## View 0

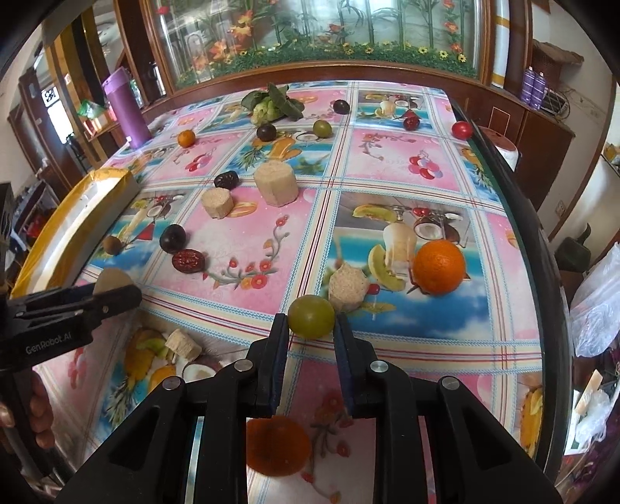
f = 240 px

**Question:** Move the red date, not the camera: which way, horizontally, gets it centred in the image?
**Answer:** Right.

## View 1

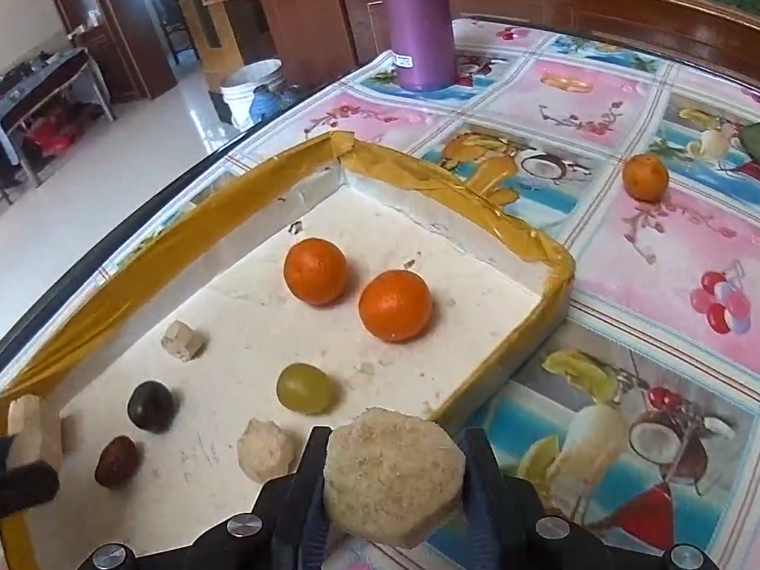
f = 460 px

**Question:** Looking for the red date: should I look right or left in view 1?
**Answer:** Left.

